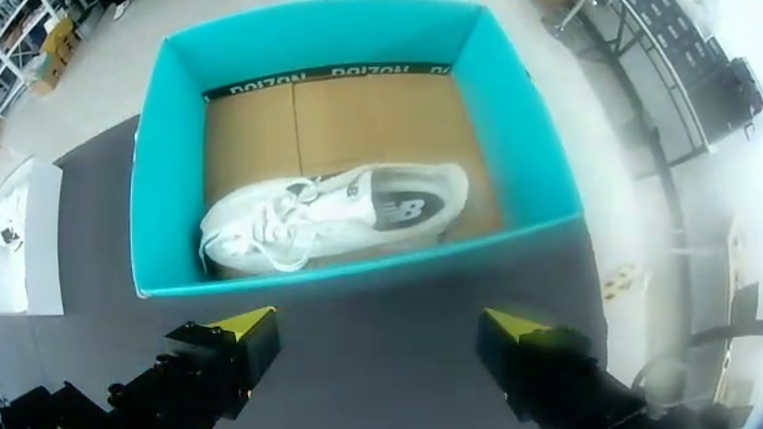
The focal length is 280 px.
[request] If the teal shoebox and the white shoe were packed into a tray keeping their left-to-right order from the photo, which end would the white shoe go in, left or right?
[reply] Right
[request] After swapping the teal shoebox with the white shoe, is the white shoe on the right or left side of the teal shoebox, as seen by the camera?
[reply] Left
